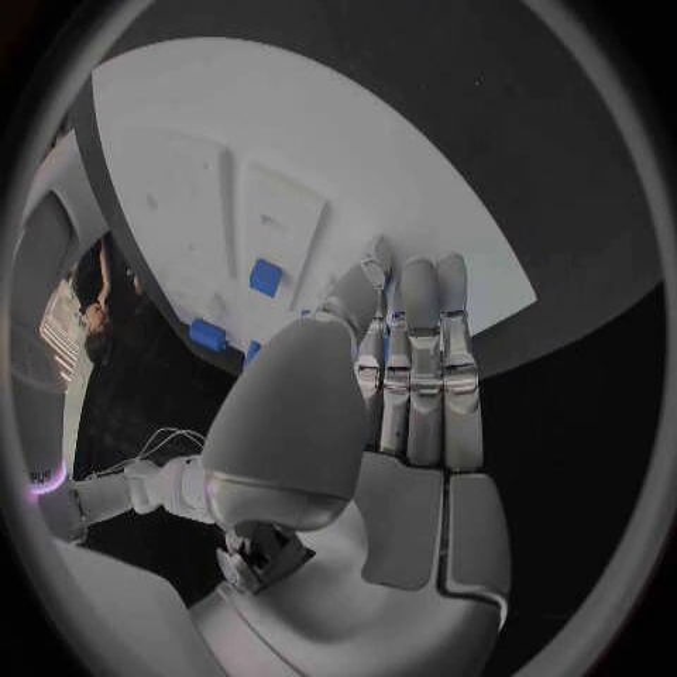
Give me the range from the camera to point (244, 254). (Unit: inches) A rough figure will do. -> 6 in.
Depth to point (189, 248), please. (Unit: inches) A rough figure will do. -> 6 in.
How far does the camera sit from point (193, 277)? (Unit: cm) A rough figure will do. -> 19 cm.
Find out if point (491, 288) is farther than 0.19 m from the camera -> No.
